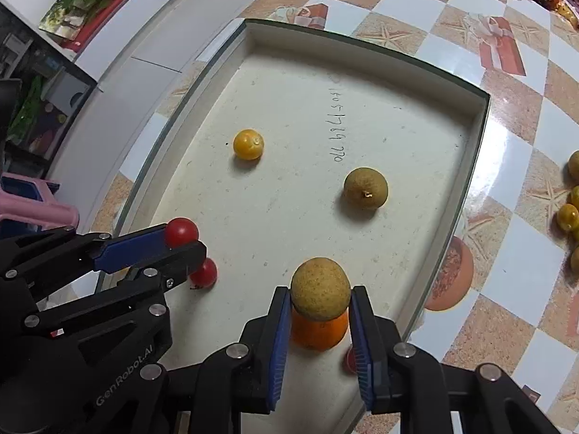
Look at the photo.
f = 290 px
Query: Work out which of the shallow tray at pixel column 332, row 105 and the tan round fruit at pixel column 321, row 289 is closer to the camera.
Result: The tan round fruit
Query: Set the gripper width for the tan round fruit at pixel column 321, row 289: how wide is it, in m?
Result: 0.024 m
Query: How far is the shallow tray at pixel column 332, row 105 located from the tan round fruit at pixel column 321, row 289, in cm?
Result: 15.5 cm
